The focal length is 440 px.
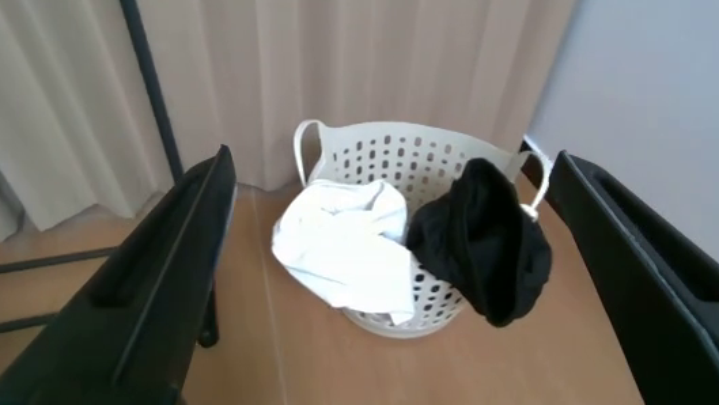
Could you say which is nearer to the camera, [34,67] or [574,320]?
[34,67]

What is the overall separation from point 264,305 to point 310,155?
349 millimetres

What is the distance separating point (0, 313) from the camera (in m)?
0.941

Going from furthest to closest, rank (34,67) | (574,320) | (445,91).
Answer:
1. (445,91)
2. (574,320)
3. (34,67)

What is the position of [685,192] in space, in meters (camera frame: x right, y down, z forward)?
(0.665, -0.021, 0.886)

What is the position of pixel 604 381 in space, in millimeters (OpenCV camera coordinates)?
(506, 369, 911)

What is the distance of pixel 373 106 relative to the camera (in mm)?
1143

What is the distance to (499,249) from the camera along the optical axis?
69.2 cm

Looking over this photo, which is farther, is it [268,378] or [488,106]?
[488,106]

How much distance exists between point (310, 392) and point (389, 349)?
7.18 inches

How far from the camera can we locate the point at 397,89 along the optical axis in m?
1.121

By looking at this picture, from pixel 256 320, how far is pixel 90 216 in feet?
1.803

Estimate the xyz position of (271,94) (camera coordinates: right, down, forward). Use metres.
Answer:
(-0.204, -0.251, 1.019)

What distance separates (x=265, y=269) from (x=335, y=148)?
350 mm

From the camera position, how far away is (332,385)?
874 mm

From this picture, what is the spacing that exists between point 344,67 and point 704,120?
73.5 cm

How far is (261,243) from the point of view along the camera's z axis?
3.663 feet

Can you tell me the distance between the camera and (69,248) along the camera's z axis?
3.532ft

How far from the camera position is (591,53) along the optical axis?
1053mm

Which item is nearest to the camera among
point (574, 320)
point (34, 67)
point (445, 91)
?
point (34, 67)

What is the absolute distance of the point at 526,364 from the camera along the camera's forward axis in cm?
92.7

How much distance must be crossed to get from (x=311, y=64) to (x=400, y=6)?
9.36 inches

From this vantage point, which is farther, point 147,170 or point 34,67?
point 147,170
